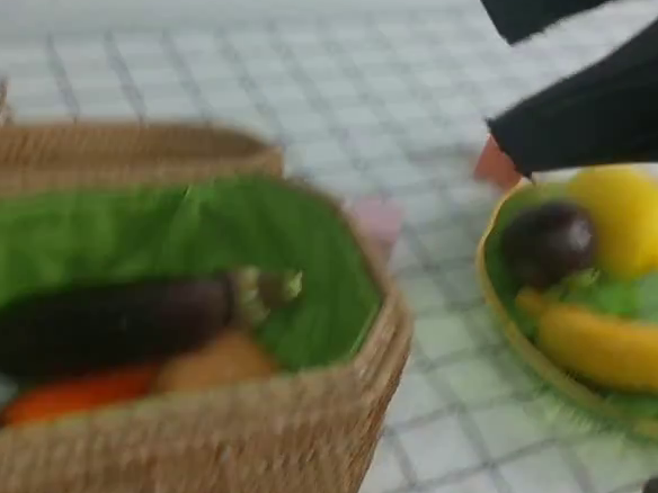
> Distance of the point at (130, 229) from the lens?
52.0 cm
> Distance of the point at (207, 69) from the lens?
89.6 cm
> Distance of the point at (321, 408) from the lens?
43.9 cm
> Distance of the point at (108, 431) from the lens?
39.8 cm
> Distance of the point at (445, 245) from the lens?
75.7 cm
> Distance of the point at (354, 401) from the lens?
44.8 cm
